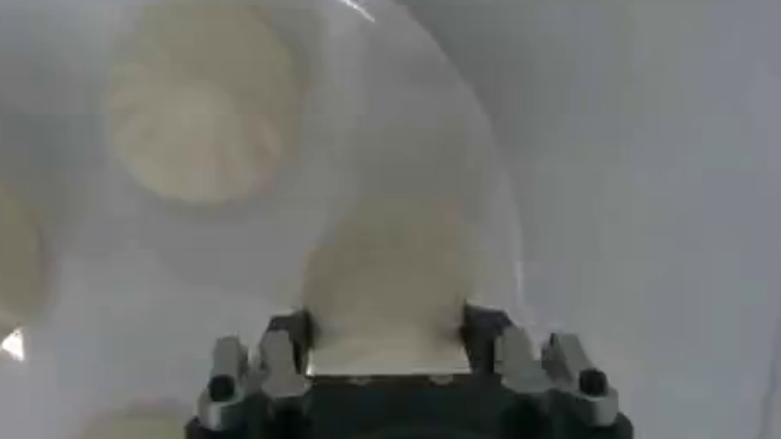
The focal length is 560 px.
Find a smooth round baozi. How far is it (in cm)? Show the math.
Pixel: (204, 89)
Endpoints: (203, 4), (203, 202)
Size in pixels = 202 - 4 = 198 px
Physical size ~ 7.8 cm
Depth = focal length * physical size / size in pixels = 560 * 7.8 / 198 = 22.1 cm
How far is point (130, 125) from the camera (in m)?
0.22
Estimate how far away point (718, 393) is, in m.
0.32
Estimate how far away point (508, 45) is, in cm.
26.8
